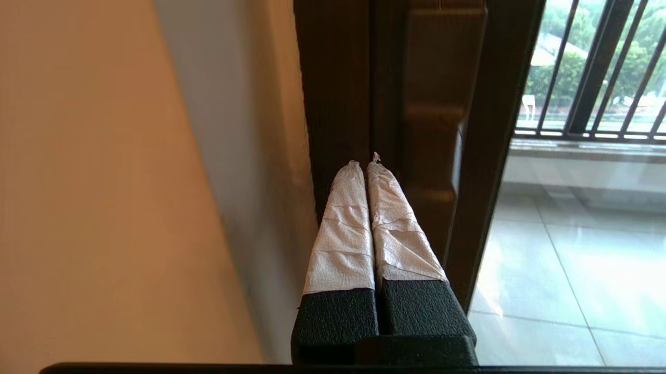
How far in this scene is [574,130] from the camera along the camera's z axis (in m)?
1.868

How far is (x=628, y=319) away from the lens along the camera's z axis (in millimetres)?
1279

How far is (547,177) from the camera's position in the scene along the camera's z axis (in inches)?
73.67

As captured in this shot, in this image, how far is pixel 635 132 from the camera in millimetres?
1784

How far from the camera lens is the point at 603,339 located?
4.002 ft

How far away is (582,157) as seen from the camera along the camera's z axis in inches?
69.36

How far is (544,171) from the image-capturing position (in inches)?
73.08

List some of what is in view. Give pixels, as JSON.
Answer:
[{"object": "glass balcony door", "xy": [478, 166]}]

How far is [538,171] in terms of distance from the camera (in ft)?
6.109
